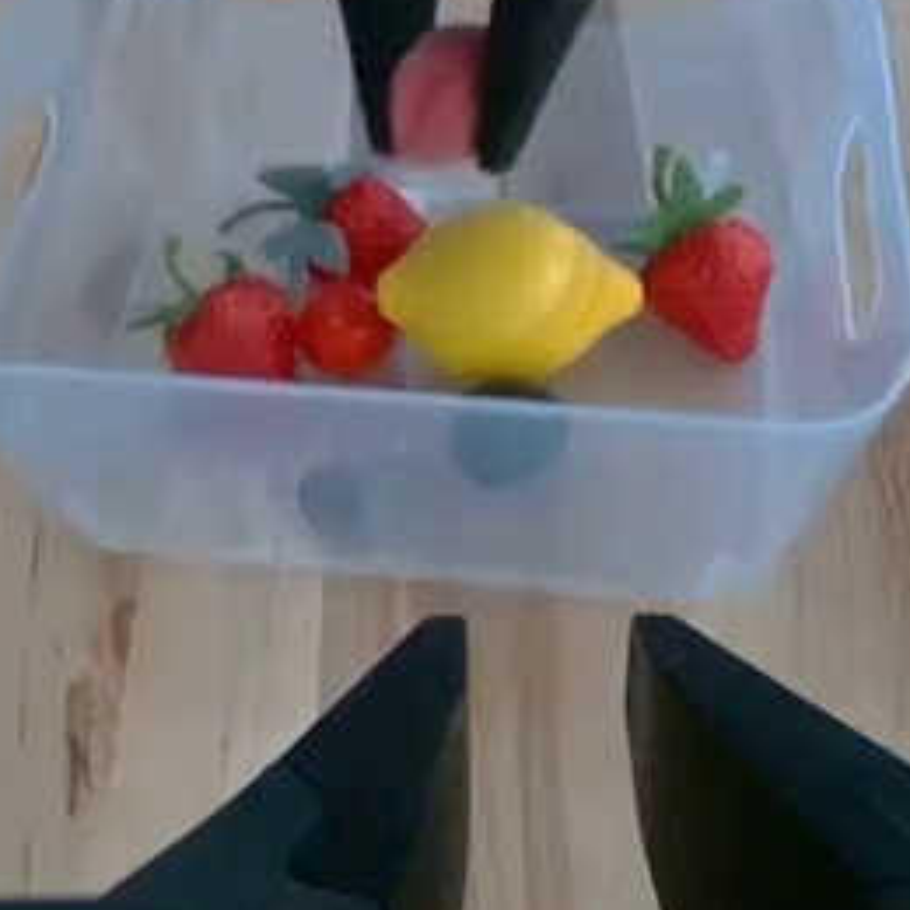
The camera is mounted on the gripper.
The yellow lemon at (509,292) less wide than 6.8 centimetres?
Yes.
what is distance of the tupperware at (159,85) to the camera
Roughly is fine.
The range from the camera to the tupperware at (159,85) is 34 centimetres.
